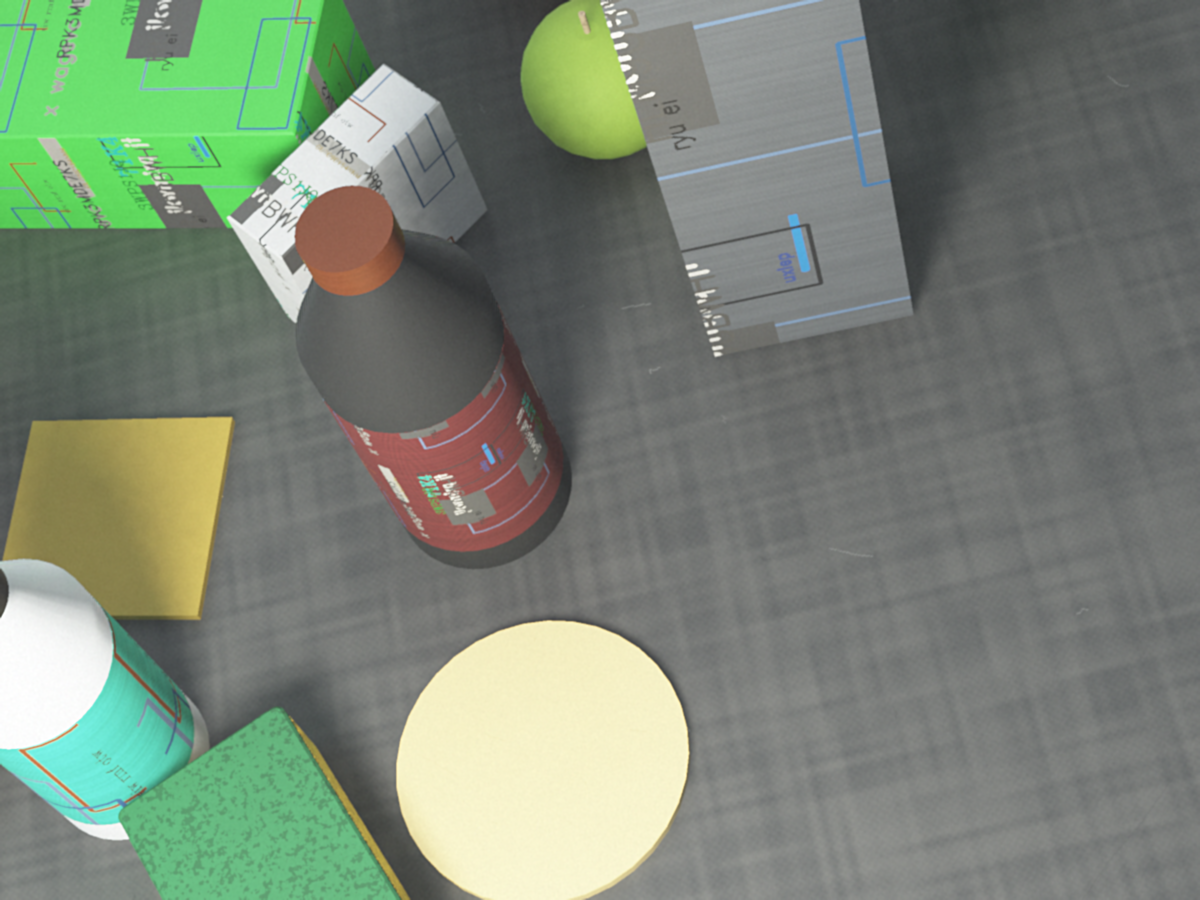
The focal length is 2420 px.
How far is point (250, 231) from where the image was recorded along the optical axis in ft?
2.741

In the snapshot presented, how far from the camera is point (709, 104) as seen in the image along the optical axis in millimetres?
727

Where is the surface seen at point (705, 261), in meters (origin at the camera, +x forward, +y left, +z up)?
(0.802, -0.035, 0.063)

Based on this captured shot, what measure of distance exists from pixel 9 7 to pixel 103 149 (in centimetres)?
7.7

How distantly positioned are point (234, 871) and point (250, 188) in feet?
0.878

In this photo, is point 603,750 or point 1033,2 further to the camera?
point 1033,2

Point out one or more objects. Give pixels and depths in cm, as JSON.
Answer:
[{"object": "coaster", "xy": [543, 763], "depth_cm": 79.4}]

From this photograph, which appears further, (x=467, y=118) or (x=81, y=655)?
(x=467, y=118)

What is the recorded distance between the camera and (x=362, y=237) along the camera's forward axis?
701 millimetres

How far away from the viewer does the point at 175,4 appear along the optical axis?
90.0 cm

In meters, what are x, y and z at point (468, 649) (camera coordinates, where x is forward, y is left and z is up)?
(0.819, 0.045, -0.068)

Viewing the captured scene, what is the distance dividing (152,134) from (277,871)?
0.279 metres

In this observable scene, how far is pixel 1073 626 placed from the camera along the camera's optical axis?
30.85 inches

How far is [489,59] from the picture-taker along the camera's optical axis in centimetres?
93.9

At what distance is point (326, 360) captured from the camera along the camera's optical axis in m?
0.733

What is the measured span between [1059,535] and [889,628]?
0.064 metres

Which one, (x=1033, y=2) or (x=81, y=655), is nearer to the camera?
(x=81, y=655)

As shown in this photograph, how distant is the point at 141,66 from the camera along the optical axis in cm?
89.0
